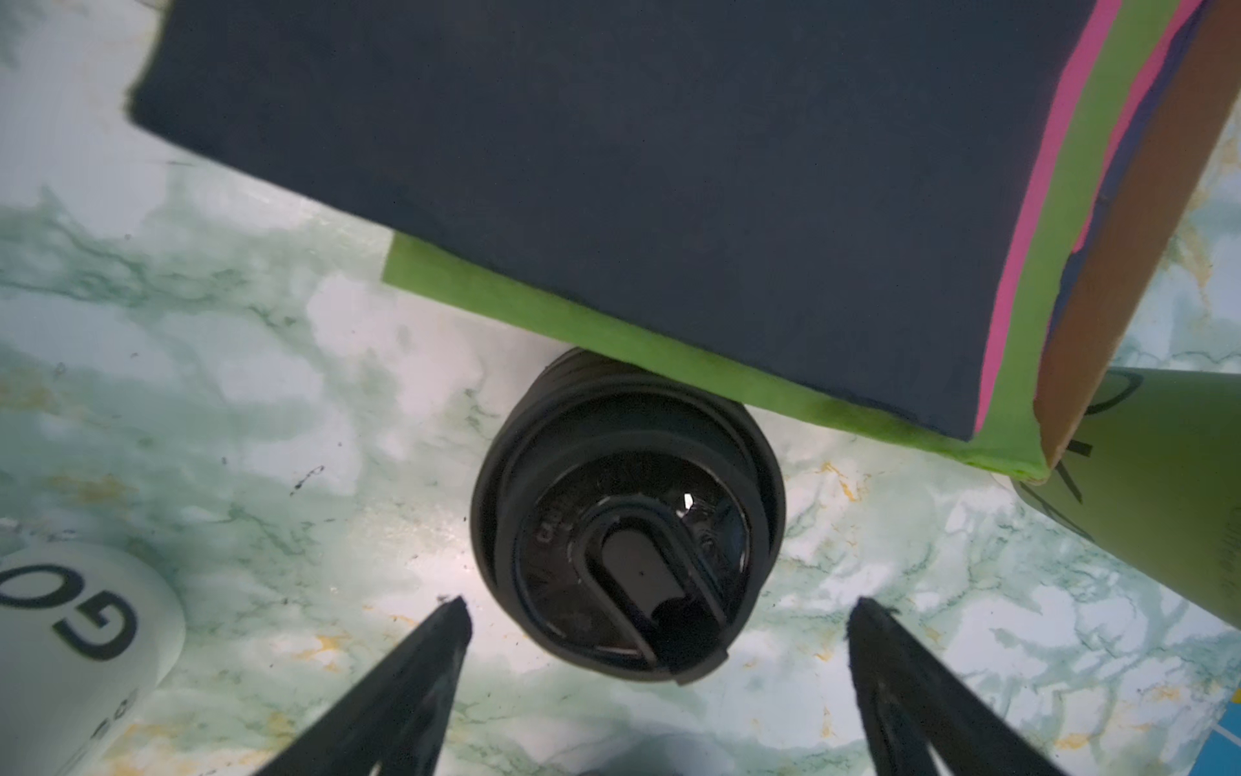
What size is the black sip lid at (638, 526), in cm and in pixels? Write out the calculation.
Actual span ~ 8.2 cm
Opposite edges: (481, 471), (768, 573)
Span in pixels = sqrt((768 - 481)**2 + (573 - 471)**2) = 305 px
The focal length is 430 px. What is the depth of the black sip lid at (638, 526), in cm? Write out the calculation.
Distance = focal length * actual span / span in pixels = 430 * 8.2 / 305 = 11.6 cm
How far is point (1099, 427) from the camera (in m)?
0.162
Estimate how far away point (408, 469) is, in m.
0.161
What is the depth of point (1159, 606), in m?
0.257
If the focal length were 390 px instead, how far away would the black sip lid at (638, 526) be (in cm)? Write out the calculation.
Distance = focal length * actual span / span in pixels = 390 * 8.2 / 305 = 10.5 cm
